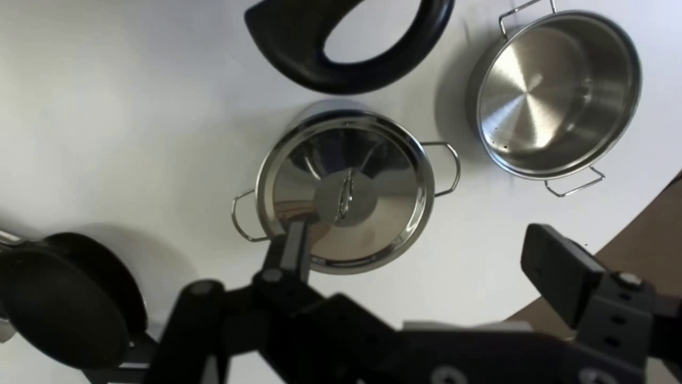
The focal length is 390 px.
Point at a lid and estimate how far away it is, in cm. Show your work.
Pixel: (347, 175)
Edges: (282, 139), (413, 241)
Apparent size = √((413 - 282)² + (241 - 139)²) = 166 px
Actual size ≈ 9.4 cm
Depth = focal length · actual size / apparent size = 390 · 9.4 / 166 = 22.1 cm
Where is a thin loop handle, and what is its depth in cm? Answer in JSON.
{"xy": [444, 143], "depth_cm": 27.7}
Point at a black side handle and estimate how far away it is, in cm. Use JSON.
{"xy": [290, 24], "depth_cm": 14.7}
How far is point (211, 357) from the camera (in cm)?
8.5
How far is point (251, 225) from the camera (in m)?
0.29
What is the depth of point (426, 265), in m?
0.32
